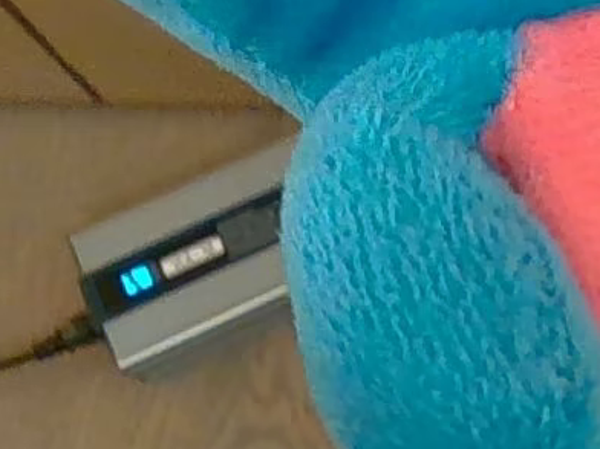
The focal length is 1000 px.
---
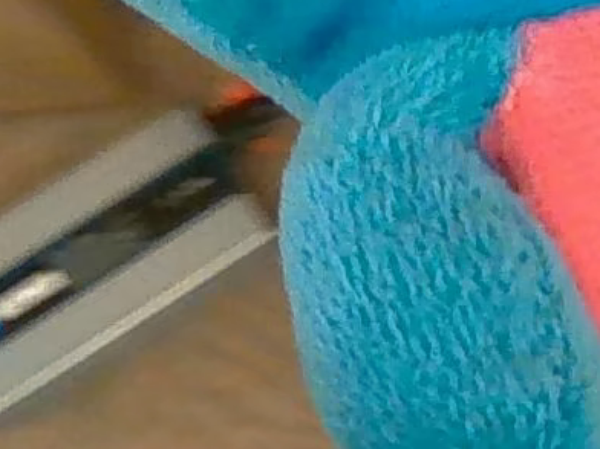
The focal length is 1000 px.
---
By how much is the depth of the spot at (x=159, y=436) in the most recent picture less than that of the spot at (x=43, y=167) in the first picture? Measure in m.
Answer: 0.113 m.
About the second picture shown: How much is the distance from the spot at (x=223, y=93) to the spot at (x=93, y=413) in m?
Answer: Around 0.223 m.
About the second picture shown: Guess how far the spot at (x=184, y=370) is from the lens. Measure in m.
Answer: Around 0.647 m.
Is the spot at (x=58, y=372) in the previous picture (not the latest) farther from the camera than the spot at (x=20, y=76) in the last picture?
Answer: Yes.
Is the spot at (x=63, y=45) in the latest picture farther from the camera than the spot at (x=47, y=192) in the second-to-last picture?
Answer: No.
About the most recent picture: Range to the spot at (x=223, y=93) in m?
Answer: Around 0.687 m.
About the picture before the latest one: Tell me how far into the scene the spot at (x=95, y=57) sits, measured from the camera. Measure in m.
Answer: Around 0.674 m.
